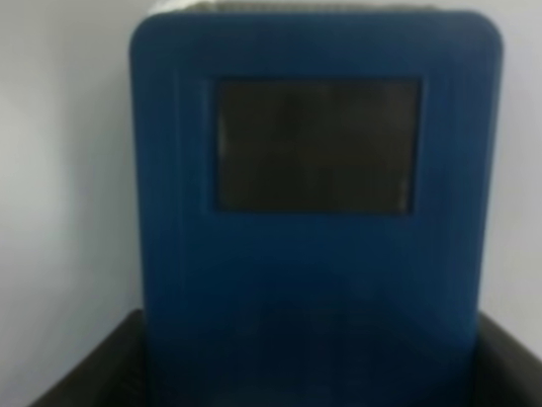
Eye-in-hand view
Estimate, in the real 3D scene, the distance from the eraser at (313, 225) to the spot at pixel (502, 189). I need it in centimetres.
approximately 7.8 centimetres
Please determine whether the eraser at (313, 225) is closer to the camera than the white board at (21, 173). (yes/no)
yes
Range to the spot at pixel (420, 399) in centimetres?
approximately 10.8 centimetres
What distance separates the spot at pixel (78, 9) from the white board at (21, 173) in centimetres?
approximately 4.3 centimetres
